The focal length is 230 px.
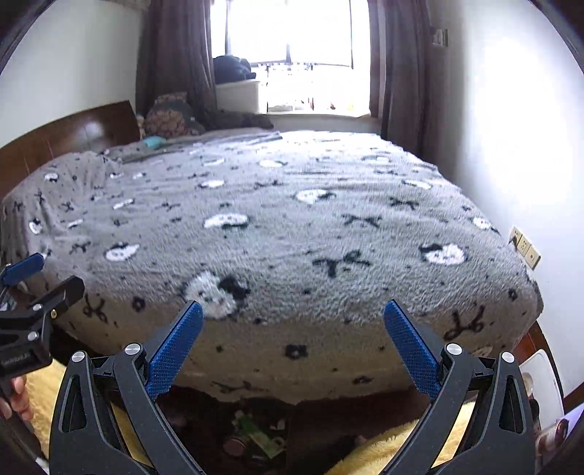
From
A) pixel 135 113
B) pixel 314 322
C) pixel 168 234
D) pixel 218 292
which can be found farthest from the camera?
pixel 135 113

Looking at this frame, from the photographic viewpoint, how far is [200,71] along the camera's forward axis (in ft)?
4.294

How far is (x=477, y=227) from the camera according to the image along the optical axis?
0.392 metres

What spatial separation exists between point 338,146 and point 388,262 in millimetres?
773

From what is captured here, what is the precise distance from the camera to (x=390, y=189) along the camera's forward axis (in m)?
0.550

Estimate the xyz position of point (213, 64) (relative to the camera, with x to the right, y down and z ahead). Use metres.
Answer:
(-0.649, -1.467, 1.365)

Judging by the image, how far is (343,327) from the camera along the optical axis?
25.2cm

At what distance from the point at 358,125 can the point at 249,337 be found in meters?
1.852

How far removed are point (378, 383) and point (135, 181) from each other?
1022 mm

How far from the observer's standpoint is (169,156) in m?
1.023

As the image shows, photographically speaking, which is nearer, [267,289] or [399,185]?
[267,289]

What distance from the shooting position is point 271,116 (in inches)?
65.74

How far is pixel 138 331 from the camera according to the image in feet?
0.887

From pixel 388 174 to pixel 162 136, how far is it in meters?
1.758

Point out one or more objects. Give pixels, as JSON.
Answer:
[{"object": "yellow fluffy rug", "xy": [383, 453]}]

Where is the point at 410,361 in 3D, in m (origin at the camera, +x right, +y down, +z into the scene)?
(0.053, 0.054, 0.079)

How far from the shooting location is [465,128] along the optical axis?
3.595 feet

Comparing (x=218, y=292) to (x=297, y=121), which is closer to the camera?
(x=218, y=292)
